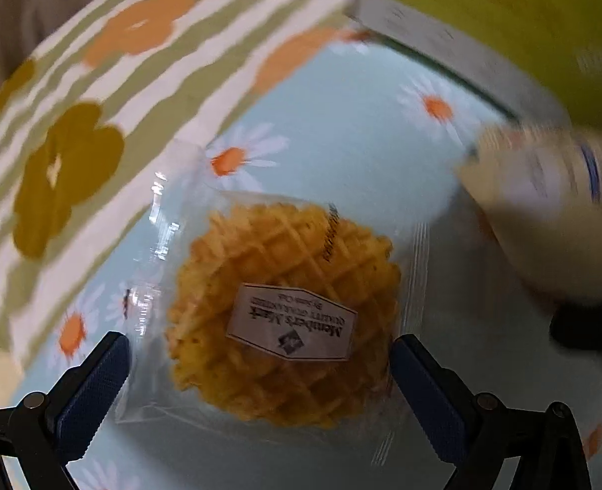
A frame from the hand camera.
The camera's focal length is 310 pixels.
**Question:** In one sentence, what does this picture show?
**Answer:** A round golden waffle in a clear plastic wrapper lies on a light blue daisy-patterned cloth between the two black fingers of a gripper.

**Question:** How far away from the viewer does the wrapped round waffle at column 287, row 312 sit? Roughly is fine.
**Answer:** about 97 millimeters

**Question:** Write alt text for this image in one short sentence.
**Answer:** A gripper's black fingers on either side of a plastic-wrapped waffle on a floral cloth.

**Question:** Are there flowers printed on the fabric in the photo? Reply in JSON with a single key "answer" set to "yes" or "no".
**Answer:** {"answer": "yes"}

